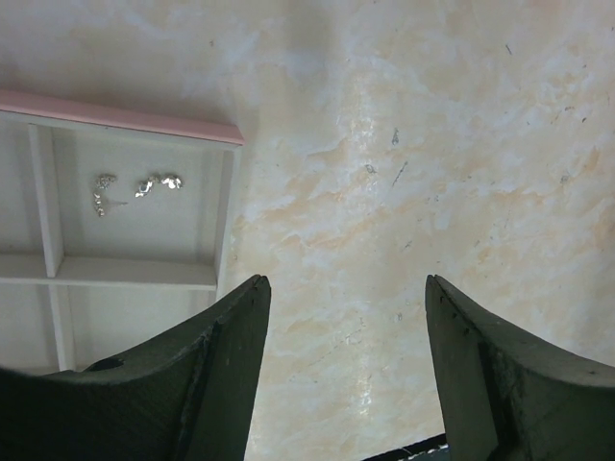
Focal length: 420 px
The spot at pixel (93, 276) has a depth from the camera of 22.8 centimeters.
The picture puts the spot at pixel (572, 152) at a depth of 29.8 centimeters.
Comparing the spot at pixel (446, 123) and the spot at pixel (444, 379), the more distant object is the spot at pixel (446, 123).
